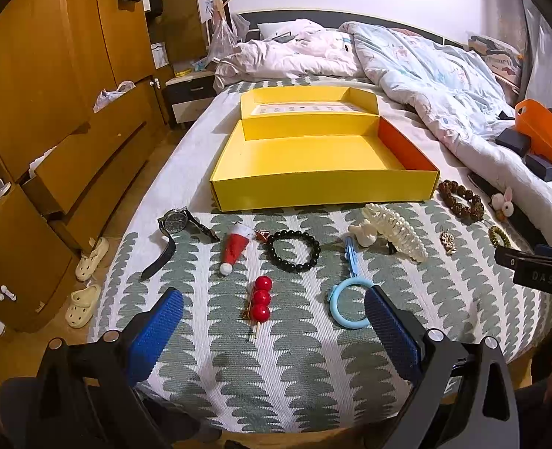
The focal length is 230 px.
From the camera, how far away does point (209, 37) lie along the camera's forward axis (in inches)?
50.29

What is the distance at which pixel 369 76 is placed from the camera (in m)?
0.812

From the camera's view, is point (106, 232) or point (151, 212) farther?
point (106, 232)

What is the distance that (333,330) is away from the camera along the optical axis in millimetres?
207

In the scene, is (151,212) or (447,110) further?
(447,110)

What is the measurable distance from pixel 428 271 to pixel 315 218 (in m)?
0.172

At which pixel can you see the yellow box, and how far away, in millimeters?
(323,156), 406 millimeters

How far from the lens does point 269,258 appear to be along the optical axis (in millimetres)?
277

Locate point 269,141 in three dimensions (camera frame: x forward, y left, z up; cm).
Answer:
(48.2, 1.4, 18.3)

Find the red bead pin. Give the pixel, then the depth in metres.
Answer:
(261, 303), 0.215 metres

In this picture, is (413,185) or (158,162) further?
(158,162)

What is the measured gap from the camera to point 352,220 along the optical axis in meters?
0.303

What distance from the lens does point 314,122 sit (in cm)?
46.5

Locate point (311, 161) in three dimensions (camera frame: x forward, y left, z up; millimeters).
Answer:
(396, -64, 113)

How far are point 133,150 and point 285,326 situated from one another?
120.8cm

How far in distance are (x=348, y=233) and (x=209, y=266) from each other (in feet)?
0.595

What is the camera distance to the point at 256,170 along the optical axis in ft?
1.287

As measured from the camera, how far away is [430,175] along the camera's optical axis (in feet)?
0.870

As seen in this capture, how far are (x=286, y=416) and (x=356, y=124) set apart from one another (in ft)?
1.755
